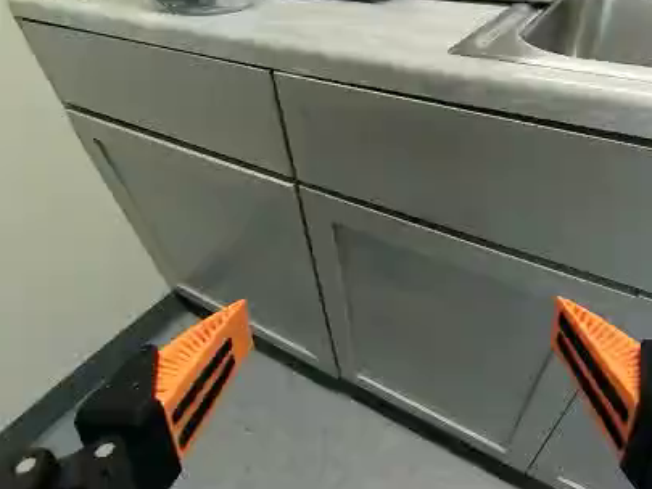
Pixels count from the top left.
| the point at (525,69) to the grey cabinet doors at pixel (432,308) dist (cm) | 37 |
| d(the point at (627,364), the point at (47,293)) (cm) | 119 |
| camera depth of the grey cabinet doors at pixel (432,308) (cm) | 58 |
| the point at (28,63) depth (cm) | 85 |
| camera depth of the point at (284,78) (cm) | 45 |
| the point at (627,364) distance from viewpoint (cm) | 12 |
